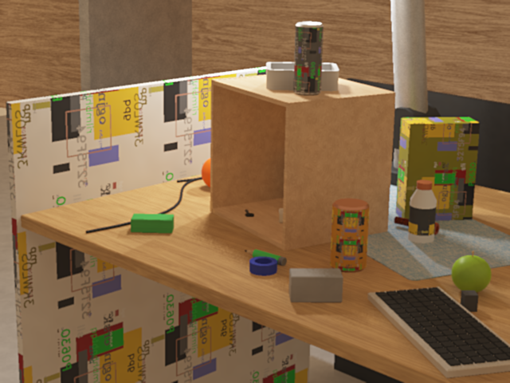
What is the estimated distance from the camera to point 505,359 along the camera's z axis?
1.42 m

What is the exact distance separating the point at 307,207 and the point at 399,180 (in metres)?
0.30

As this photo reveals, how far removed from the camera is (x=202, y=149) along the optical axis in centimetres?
243.9

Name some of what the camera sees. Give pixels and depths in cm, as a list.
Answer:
- block (469, 300): 162.3 cm

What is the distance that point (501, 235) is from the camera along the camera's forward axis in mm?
2016

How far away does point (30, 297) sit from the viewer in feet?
7.08

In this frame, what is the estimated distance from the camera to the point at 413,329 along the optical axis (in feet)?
4.98

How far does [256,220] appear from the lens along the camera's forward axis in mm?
2054

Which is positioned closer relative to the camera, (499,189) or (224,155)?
(224,155)

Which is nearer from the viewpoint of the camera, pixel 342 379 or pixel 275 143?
pixel 275 143

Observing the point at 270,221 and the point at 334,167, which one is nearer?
the point at 334,167

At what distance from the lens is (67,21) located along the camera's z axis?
6.42 meters

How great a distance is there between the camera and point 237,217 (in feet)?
6.80

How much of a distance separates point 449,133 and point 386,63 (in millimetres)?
3408

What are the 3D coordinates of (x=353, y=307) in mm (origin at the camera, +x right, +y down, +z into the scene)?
(161, 190, 1639)

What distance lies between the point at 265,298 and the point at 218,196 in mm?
498

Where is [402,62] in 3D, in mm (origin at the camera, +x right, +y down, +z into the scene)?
(341, -298, 2322)

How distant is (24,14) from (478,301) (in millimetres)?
5436
